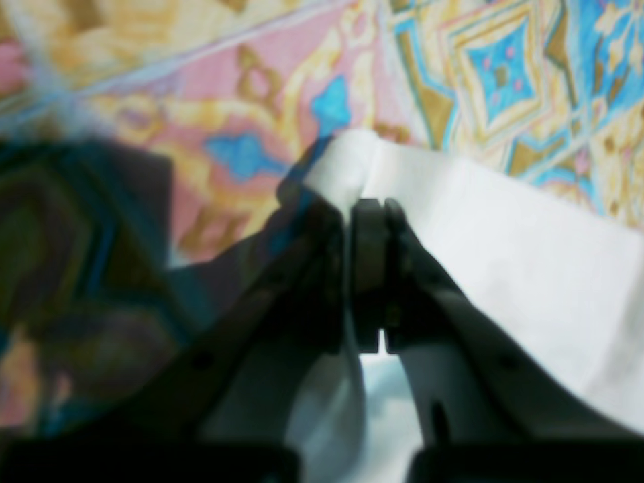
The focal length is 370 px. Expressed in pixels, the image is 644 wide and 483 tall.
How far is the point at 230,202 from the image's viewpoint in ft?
0.350

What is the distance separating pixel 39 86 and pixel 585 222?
202 mm

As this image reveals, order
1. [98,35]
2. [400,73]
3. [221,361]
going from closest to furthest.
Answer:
[221,361] < [98,35] < [400,73]

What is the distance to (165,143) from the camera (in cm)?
9.9

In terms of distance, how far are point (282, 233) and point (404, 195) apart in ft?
0.141

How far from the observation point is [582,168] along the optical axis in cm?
15.7

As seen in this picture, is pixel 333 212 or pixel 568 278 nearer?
pixel 333 212

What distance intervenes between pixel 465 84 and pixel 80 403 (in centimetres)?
15.4

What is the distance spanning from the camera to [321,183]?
0.370 feet

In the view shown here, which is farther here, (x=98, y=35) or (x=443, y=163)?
(x=443, y=163)

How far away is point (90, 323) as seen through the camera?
0.100 meters

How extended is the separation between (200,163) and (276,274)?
0.039m

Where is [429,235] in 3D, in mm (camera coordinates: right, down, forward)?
(39, -2, 126)

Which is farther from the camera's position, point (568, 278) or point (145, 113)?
point (568, 278)

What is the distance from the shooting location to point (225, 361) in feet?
0.213

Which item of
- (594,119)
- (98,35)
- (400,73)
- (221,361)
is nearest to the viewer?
(221,361)

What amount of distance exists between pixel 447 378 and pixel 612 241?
0.157m

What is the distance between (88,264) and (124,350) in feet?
0.080

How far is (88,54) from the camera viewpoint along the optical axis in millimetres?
91

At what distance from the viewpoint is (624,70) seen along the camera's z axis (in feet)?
0.525

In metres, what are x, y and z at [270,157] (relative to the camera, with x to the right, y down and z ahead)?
(-0.015, -0.024, 0.108)

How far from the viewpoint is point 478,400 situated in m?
0.058

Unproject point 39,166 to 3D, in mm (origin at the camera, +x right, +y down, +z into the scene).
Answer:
(-64, -17, 91)
